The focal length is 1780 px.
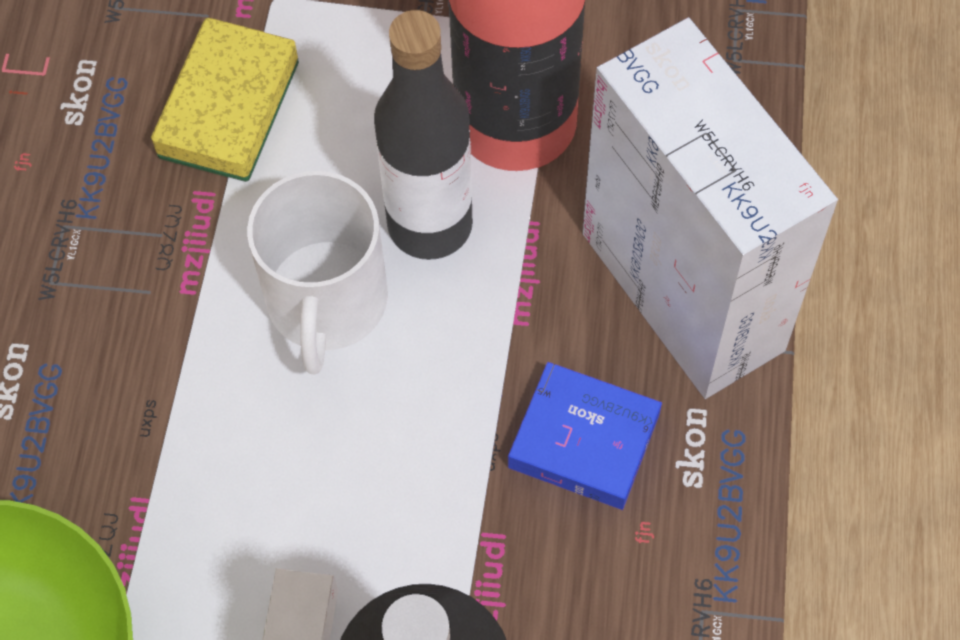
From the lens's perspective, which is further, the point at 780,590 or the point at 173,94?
the point at 173,94

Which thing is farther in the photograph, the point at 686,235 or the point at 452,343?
the point at 452,343

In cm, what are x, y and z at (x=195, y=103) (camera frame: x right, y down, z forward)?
(-20.0, -15.2, 125.0)

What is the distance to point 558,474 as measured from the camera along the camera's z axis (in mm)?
1137

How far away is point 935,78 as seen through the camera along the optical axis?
2064mm

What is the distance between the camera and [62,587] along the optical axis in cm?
111.2

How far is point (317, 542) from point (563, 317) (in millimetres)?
227

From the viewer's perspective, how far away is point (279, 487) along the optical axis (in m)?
1.157

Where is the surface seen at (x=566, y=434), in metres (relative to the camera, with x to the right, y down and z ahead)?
(0.056, 0.074, 1.148)

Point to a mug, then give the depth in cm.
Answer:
(319, 247), 122.7 cm

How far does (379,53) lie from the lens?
1.299 meters

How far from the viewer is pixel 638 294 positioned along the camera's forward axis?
119.4cm

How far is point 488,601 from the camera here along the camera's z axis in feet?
3.691

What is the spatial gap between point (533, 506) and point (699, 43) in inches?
12.45

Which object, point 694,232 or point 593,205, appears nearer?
point 694,232

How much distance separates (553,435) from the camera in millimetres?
1148

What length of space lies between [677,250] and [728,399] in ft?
0.474

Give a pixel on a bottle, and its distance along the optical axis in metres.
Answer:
(423,145), 1.095 metres

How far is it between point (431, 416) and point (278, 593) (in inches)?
6.40
